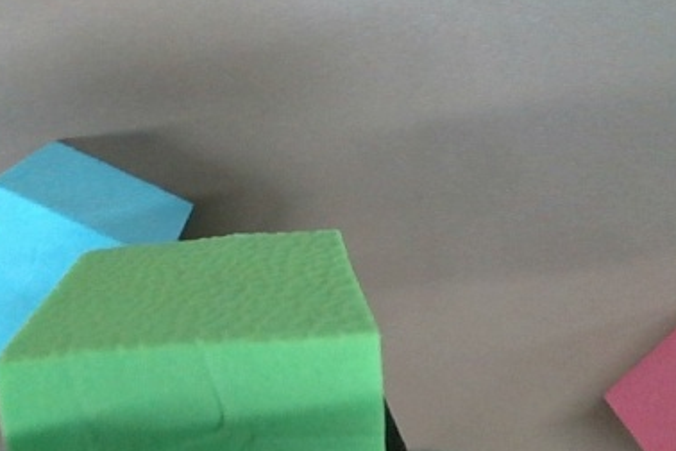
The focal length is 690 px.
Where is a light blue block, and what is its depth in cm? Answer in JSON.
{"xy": [61, 204], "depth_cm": 21.5}
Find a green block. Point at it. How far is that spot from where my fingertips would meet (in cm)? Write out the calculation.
Where the fingertips would meet: at (221, 405), depth ≈ 16.4 cm
Green block: at (188, 392), depth ≈ 10.7 cm
Forward = object depth − fingertip depth = 10.7 − 16.4 = -5.7 cm
Right of the fingertips ≈ -0.1 cm
Down from the fingertips ≈ -2.2 cm
Distance = √(forward² + right² + down²) = √((-5.7)² + (-0.1)² + (-2.2)²) = 6.1 cm
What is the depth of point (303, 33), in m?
0.248
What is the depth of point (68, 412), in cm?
10.8
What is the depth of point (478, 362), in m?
0.276
